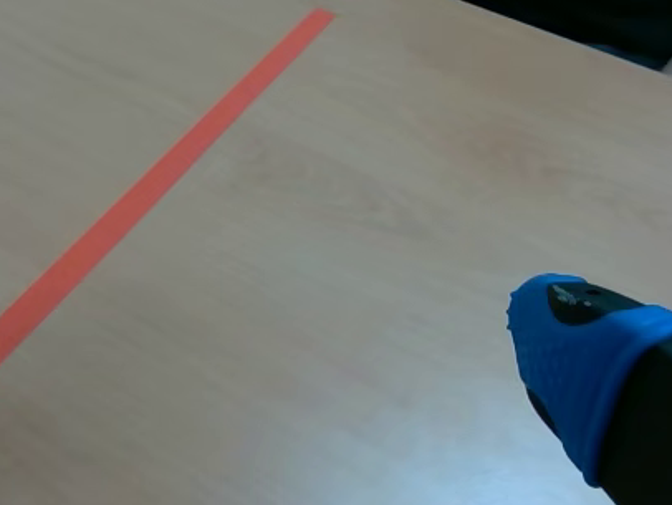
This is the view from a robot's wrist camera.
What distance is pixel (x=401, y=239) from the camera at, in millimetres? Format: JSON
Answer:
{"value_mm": 411}
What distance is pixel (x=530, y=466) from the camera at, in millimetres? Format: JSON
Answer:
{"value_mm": 327}
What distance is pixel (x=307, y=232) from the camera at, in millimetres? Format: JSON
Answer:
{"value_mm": 403}
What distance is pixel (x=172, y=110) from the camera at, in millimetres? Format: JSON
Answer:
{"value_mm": 455}
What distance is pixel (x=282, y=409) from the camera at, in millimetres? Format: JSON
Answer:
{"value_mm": 324}
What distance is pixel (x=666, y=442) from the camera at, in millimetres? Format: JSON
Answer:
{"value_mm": 80}
